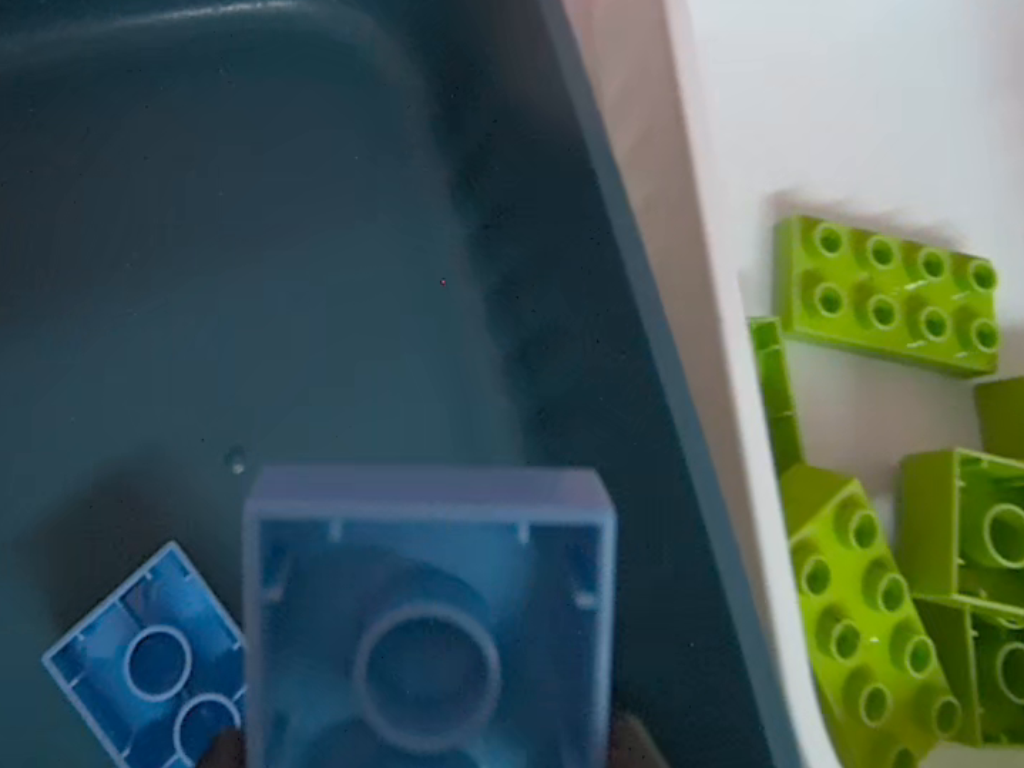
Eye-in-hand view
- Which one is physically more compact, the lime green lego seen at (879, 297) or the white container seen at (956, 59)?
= lime green lego
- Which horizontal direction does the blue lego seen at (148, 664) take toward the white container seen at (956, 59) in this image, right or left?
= right
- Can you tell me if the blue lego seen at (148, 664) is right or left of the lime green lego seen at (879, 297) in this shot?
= left
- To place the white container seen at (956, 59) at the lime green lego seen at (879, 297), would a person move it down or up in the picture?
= down
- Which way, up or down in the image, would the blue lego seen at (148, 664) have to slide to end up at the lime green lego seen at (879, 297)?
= up
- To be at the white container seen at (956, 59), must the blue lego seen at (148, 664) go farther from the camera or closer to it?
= farther
